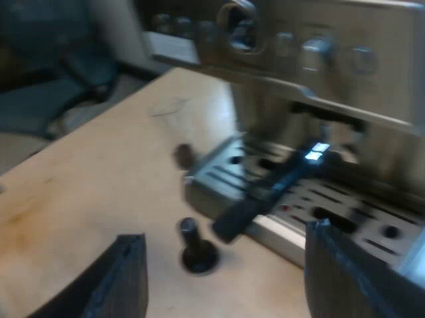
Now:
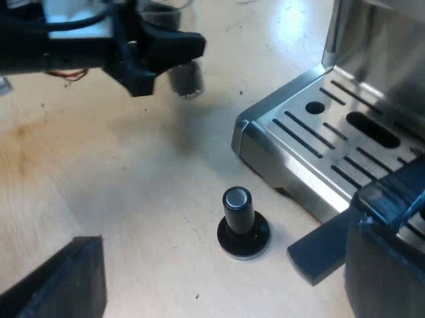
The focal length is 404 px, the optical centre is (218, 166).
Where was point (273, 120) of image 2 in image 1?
[206, 173]
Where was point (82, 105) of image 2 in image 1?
[63, 192]
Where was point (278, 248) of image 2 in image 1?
[225, 262]
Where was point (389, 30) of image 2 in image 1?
[269, 102]
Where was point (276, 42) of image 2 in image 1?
[208, 125]
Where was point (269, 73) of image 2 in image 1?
[205, 146]
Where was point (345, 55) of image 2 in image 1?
[249, 125]
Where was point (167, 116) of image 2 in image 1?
[131, 189]
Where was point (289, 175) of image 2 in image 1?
[224, 207]
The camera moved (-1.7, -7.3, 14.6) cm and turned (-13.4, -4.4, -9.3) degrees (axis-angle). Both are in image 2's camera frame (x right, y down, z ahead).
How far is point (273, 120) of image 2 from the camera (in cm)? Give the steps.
In image 1: (206, 173)
Lens distortion: small
Without the rotation = (206, 173) rotated by (13.4, 4.4, 9.3) degrees = (244, 78)
Parallax in y = 78 - 120 = -42 px
Pixels from centre = 78 - 166 = -88 px
Depth = (focal length * move down - pixels from centre * move ahead) / parallax = (404 * (-7.3) - (-88) * 14.6) / (-42) = (-2949.2 - (-1284.8)) / (-42) = -1664.4 / (-42) = 39.6 cm
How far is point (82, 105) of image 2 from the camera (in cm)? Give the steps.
In image 1: (63, 192)
Lens distortion: small
Without the rotation = (63, 192) rotated by (13.4, 4.4, 9.3) degrees = (101, 75)
Parallax in y = 75 - 105 = -30 px
Pixels from centre = 75 - 166 = -91 px
Depth = (focal length * move down - pixels from centre * move ahead) / parallax = (404 * (-7.3) - (-91) * 14.6) / (-30) = (-2949.2 - (-1328.6)) / (-30) = -1620.6 / (-30) = 54.0 cm
